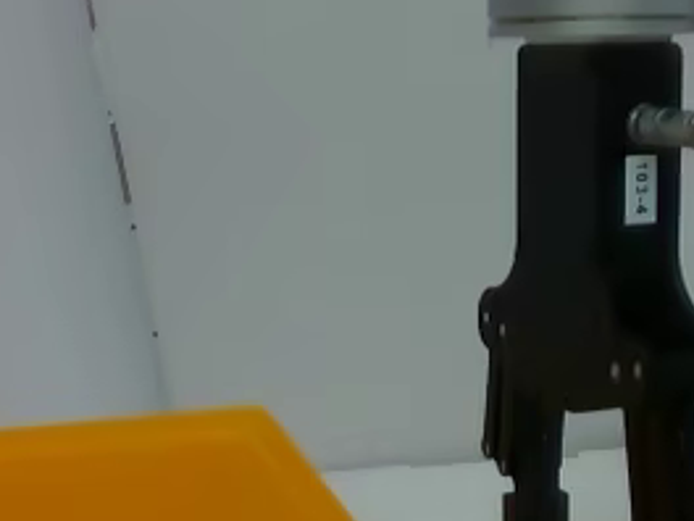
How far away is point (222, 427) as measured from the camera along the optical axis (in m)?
0.516

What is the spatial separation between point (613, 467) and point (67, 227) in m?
0.282

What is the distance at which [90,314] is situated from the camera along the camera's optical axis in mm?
776

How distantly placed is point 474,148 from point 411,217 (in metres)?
0.046

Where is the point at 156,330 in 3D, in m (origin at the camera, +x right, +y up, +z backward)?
(-0.100, -0.036, -0.833)

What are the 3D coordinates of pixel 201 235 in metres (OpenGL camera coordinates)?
(-0.075, 0.013, -0.816)

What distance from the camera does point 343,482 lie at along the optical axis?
798 millimetres

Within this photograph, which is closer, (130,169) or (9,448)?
(9,448)

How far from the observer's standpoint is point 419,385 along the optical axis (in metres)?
0.800

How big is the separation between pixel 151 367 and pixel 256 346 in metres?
0.057

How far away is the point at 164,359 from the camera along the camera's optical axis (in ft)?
2.742

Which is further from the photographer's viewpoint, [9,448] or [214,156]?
[214,156]

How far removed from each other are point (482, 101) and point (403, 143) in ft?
0.144

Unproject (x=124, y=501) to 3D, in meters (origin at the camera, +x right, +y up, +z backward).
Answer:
(-0.074, -0.080, -0.529)

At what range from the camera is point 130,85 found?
0.810 m

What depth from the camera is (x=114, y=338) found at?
0.797m

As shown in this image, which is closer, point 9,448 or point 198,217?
point 9,448

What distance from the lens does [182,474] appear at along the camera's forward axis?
0.522m

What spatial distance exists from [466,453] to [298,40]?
222 millimetres

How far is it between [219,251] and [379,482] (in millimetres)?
143

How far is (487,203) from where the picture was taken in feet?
2.534
